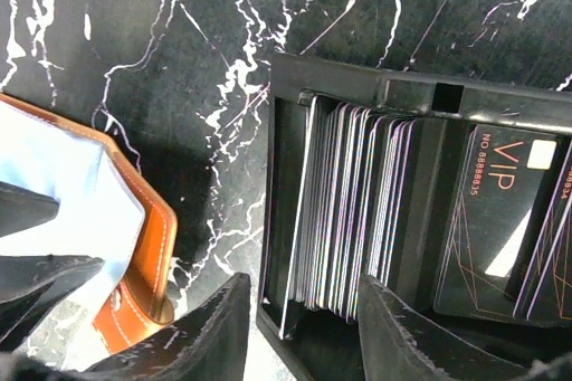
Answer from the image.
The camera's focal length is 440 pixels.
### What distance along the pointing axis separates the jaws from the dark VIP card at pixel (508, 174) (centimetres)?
around 4.5 cm

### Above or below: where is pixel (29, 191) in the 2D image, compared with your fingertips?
above

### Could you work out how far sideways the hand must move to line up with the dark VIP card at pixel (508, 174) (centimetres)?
8.0 cm to the right

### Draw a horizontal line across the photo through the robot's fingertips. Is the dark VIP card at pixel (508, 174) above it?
yes

